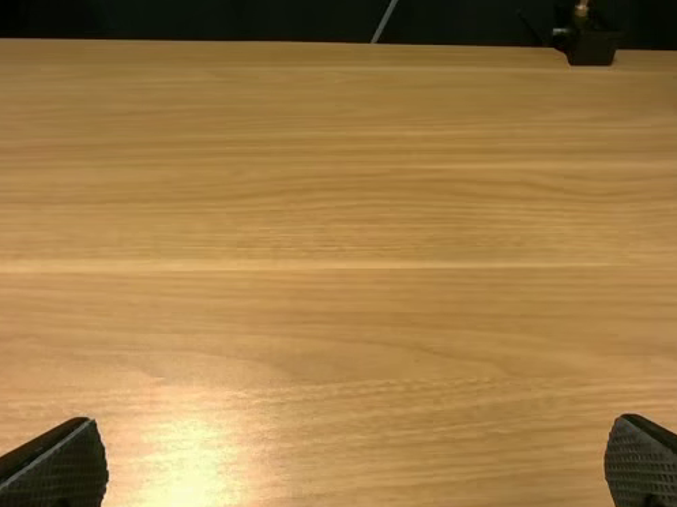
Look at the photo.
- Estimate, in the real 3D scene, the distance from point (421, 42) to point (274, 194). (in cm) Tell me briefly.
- distance from point (421, 42) to point (274, 194) is roughly 36.6 centimeters
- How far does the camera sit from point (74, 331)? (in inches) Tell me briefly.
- From the viewpoint of this photo, point (74, 331) is 10.7 inches away.
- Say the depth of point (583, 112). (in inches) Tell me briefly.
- The camera sees point (583, 112) at a depth of 18.5 inches.
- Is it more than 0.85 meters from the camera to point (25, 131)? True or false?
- false
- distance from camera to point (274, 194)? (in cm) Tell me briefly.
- The camera is separated from point (274, 194) by 36.6 centimeters.
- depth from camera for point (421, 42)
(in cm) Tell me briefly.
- The camera sees point (421, 42) at a depth of 63.1 centimeters.
